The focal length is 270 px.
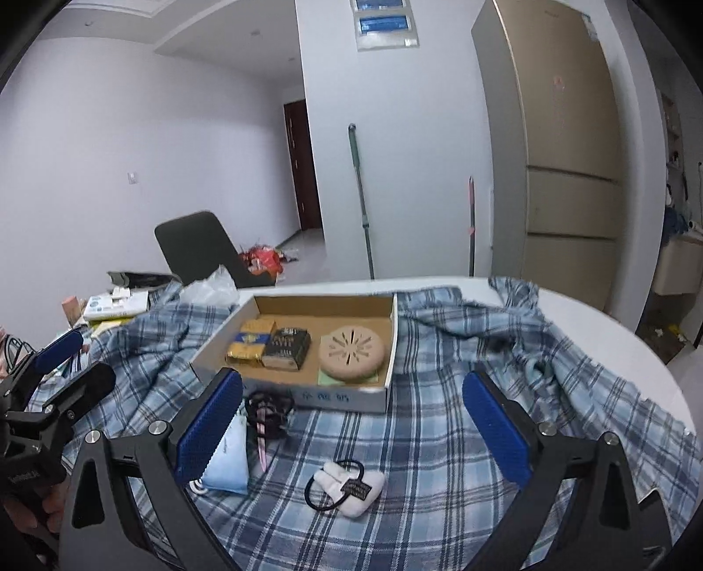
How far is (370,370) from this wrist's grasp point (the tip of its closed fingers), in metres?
0.175

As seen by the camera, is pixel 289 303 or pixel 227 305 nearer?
pixel 289 303

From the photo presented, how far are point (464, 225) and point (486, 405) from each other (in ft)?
4.676

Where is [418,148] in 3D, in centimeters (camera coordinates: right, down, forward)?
(35.1, -74.0, 120.5)

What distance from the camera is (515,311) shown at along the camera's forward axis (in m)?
0.307

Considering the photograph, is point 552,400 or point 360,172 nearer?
point 552,400

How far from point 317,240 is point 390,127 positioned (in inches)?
104.33

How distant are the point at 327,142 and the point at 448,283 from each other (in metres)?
1.143

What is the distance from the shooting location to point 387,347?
1.138 feet

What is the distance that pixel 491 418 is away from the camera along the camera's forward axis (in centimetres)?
7.9

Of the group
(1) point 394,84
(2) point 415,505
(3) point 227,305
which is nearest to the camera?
(2) point 415,505

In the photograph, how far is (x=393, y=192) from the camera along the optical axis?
4.390 feet

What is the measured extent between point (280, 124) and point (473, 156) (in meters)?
3.415

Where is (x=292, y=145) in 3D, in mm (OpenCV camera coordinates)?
(-901, -2331, 3727)

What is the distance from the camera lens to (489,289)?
469 millimetres

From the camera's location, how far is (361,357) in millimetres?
308

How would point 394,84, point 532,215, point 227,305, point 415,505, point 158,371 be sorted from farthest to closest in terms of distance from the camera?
point 394,84, point 532,215, point 227,305, point 158,371, point 415,505

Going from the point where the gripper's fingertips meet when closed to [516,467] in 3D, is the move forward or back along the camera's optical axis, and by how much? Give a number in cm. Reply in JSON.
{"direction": "back", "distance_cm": 7.3}

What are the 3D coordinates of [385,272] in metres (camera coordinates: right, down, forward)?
(0.205, -0.119, 1.535)

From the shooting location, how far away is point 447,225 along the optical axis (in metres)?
1.351

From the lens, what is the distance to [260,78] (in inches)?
105.74

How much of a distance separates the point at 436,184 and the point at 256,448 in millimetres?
1380

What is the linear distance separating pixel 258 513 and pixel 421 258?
4.706 ft

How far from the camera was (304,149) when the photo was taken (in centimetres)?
371.9

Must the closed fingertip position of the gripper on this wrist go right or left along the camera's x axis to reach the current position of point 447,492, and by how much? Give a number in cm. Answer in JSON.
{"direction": "right", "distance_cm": 7.8}

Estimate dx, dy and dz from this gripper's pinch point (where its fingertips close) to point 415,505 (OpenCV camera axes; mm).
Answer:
(50, 131, 30)

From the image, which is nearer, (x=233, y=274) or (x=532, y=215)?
(x=532, y=215)
